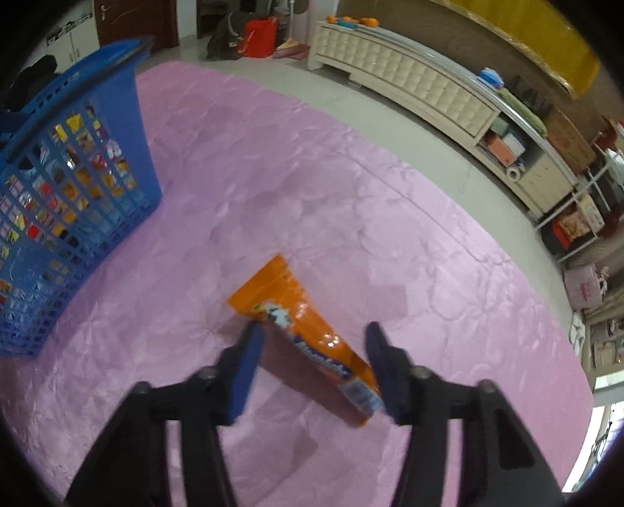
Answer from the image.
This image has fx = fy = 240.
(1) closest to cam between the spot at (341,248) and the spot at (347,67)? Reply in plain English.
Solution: Out of the spot at (341,248) and the spot at (347,67), closest to the camera is the spot at (341,248).
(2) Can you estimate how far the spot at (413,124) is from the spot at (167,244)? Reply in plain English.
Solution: Taking depth into account, the spot at (167,244) and the spot at (413,124) are 1.239 metres apart.
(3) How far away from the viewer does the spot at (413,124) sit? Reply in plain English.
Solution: The distance from the camera to the spot at (413,124) is 0.972 metres.
